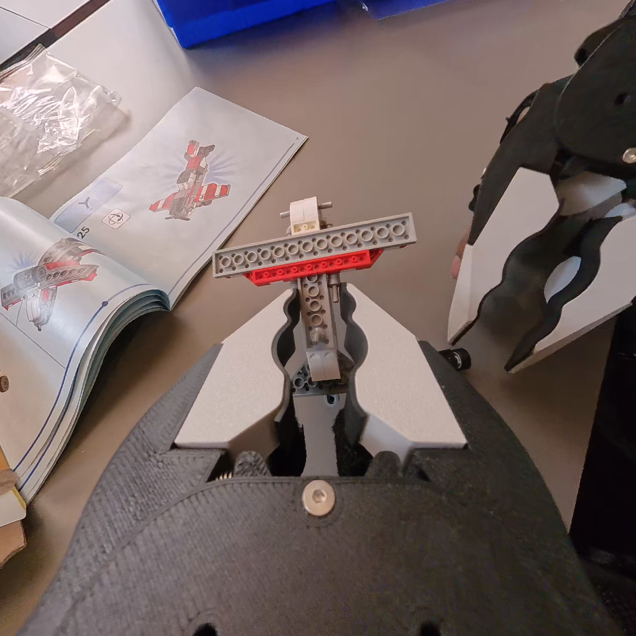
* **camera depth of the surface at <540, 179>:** 129 mm.
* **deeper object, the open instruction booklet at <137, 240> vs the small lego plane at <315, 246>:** The open instruction booklet.
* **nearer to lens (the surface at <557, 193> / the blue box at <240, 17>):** The surface at <557, 193>.
